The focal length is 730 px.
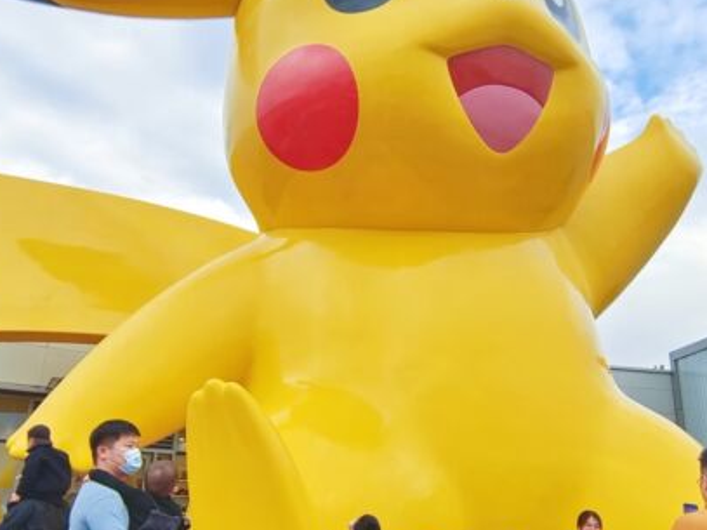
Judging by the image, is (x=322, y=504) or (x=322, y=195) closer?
(x=322, y=504)

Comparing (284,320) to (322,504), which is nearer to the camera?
(322,504)

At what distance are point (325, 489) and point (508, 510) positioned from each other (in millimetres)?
1064

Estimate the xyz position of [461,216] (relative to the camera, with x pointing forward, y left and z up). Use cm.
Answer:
(444, -66, 29)

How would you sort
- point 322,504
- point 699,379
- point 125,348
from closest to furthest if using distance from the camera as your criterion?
point 322,504 → point 125,348 → point 699,379

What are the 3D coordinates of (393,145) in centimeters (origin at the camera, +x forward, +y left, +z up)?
(418, -23, 68)

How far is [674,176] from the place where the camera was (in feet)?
18.4

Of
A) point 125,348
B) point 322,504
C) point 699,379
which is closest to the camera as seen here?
point 322,504

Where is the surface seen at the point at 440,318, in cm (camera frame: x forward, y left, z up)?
(410, -49, -30)

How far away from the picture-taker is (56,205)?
535 cm

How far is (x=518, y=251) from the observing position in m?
4.54

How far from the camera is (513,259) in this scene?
446cm

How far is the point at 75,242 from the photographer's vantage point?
5.34m

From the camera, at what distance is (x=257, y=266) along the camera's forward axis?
4.50m

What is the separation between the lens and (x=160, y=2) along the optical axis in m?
4.82

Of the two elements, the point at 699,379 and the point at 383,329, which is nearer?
the point at 383,329

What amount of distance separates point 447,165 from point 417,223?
0.42 m

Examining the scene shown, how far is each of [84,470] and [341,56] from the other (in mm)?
2644

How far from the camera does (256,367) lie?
4406 mm

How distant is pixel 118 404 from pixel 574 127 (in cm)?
303

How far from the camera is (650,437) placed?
4402 millimetres

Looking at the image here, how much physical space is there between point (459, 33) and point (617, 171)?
2259 millimetres

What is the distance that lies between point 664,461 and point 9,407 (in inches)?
320
